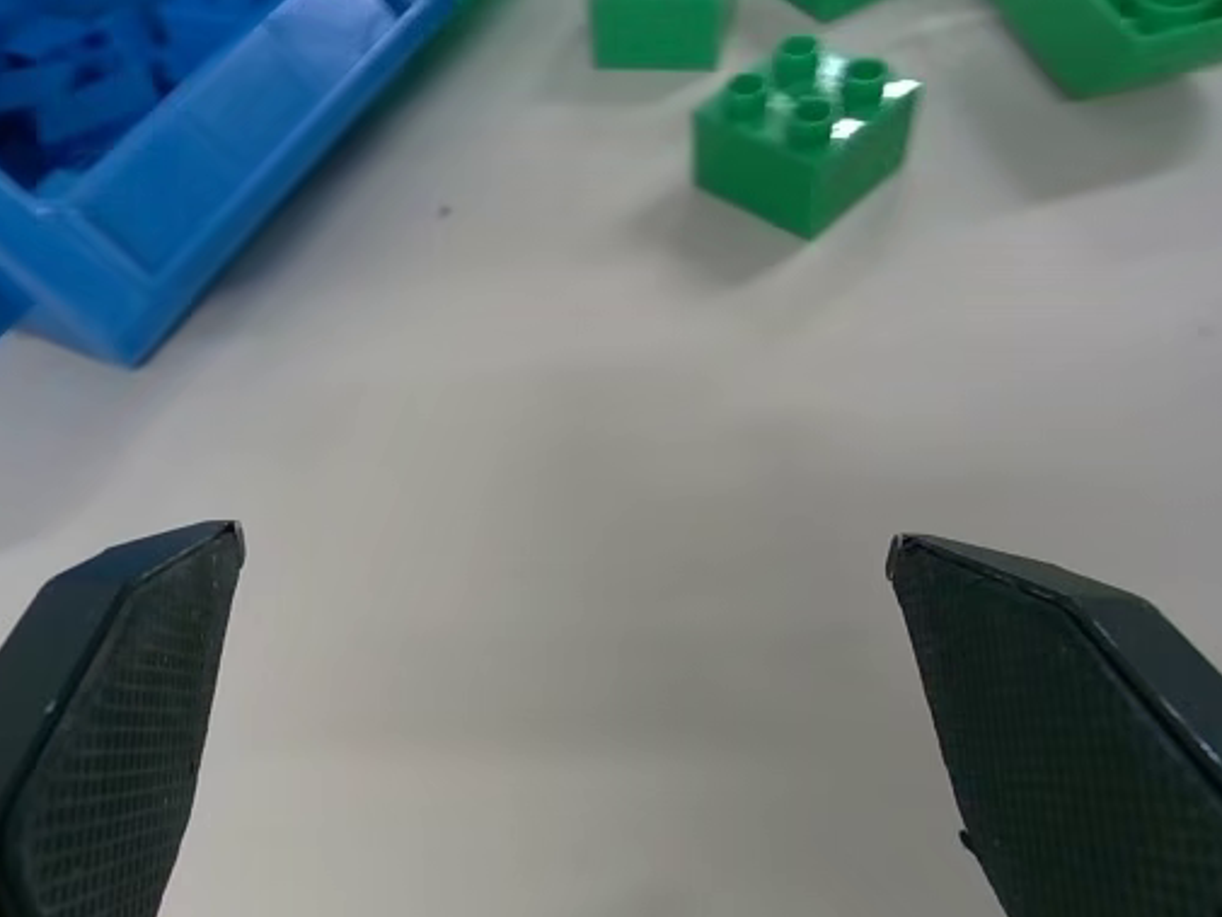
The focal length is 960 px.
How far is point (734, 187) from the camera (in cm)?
19.9
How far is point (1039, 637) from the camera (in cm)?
7.5
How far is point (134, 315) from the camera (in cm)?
19.2
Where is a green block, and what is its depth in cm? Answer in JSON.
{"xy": [804, 134], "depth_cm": 18.2}
